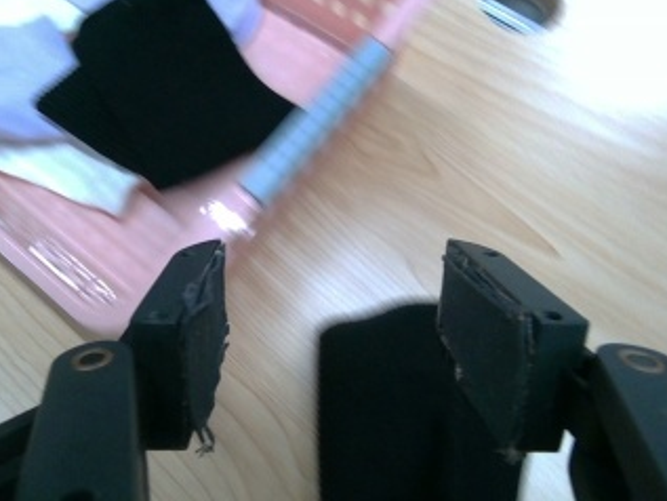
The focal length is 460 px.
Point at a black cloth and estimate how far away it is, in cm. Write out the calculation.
Pixel: (163, 102)
Edges: (92, 147), (227, 37)
Size in pixels = √((227 - 92)² + (147 - 37)²) = 174 px
Real size ≈ 9.9 cm
Distance from the camera = focal length · real size / size in pixels = 460 · 9.9 / 174 = 26.2 cm
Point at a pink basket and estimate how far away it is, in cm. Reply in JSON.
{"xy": [91, 255], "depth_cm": 23.6}
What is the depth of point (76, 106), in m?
0.245
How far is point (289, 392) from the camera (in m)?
0.214
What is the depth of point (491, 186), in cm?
24.2
